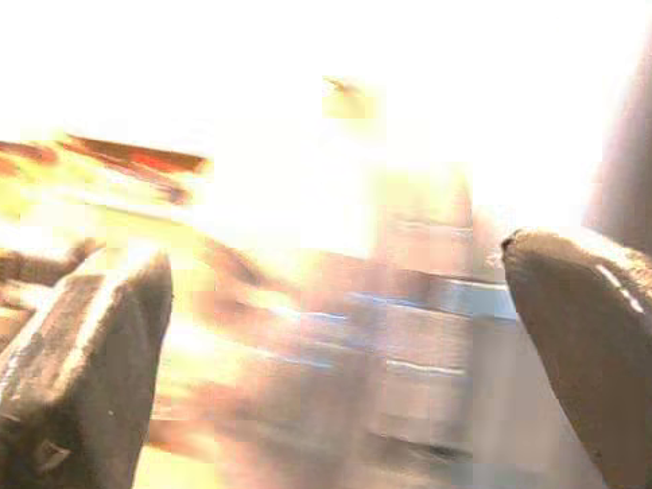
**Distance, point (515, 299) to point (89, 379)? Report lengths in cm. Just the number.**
7.6

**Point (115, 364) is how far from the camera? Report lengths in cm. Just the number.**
6.7

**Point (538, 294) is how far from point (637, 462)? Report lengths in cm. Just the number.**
3.1

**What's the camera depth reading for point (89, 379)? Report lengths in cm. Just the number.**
6.0

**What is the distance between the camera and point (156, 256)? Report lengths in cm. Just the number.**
8.7

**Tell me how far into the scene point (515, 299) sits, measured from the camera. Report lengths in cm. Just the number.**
10.4

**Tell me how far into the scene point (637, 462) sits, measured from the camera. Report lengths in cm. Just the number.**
7.0

